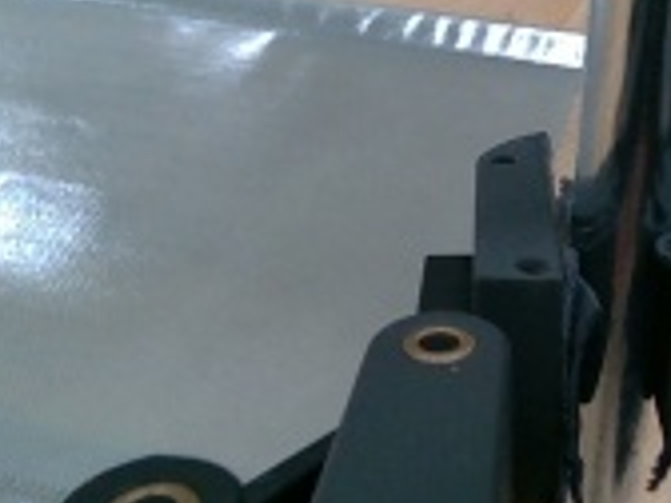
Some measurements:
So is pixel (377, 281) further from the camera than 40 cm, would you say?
no
